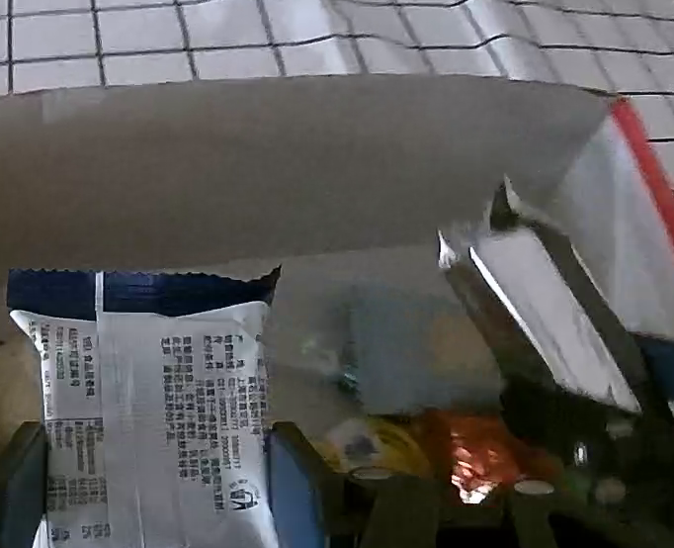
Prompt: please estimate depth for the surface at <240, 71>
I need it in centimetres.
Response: ~37.4cm

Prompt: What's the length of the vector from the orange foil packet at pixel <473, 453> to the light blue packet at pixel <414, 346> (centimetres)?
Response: ~5.3cm

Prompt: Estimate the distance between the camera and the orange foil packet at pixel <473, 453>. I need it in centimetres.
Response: ~27.5cm

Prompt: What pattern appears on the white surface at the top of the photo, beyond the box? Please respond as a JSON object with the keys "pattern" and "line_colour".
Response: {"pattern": "grid", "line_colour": "black"}

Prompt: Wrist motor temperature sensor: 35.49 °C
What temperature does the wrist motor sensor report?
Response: It reports 35.49 °C.

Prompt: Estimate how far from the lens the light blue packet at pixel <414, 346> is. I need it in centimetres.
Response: ~30.6cm

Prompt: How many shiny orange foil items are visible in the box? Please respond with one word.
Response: One

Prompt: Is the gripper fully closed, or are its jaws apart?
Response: The gripper's jaws are apart, with a packet between them.

